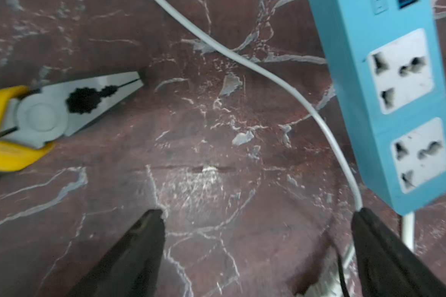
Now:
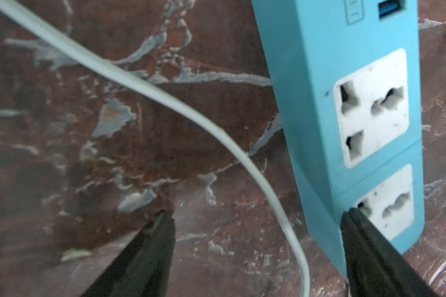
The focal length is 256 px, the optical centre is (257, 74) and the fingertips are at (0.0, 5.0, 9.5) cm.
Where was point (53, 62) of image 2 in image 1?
[201, 51]
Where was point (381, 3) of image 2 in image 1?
out of view
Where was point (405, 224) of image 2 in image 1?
[441, 169]
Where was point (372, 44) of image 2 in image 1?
[395, 26]
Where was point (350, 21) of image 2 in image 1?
[376, 12]
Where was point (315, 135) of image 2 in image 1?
[357, 89]
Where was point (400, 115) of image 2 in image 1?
[425, 77]
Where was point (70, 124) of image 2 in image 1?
[209, 86]
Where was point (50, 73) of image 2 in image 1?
[200, 57]
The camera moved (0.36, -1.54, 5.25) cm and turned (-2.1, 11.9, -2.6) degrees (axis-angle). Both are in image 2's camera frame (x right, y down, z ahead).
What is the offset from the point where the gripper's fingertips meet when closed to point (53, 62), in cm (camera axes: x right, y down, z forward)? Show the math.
Same point in image 1: (201, 51)
Lens distortion: small
Corrected for the turn = (201, 51) rotated by (2.1, -11.9, 2.6) degrees = (143, 36)
Shift in x = 143 - 53 = 90 px
Pixels from centre = 143 - 257 = -114 px
Depth = (focal length · move right - pixels from centre · move ahead) / shift = (256 · 0.36 - (-114) · 5.25) / 90 = (92.16 - (-598.5)) / 90 = 690.66 / 90 = 7.7 cm
Right of the camera = (x - centre x) · depth / focal length = (53 - 257) · 7.7 / 256 = -6.1 cm
Down from the camera = (y - centre y) · depth / focal length = (62 - 74) · 7.7 / 256 = -0.4 cm
Offset = (right, down, depth) - fingertips = (-6.1, -0.4, 7.7) - (0.0, 5.0, 9.5) = (-6.1, -5.4, -1.8) cm
Between the fingers? no
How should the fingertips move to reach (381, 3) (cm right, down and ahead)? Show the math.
Same point in image 1: out of view, so can't triangulate
Depth ≈ 8.8 cm
Right of the camera = (x - centre x) · depth / focal length = (381 - 257) · 8.8 / 256 = 4.3 cm
Down from the camera = (y - centre y) · depth / focal length = (3 - 74) · 8.8 / 256 = -2.4 cm
Offset = (right, down, depth) - fingertips = (4.3, -2.4, 8.8) - (0.0, 5.0, 9.5) = (4.3, -7.4, -0.7) cm
Between the fingers? no
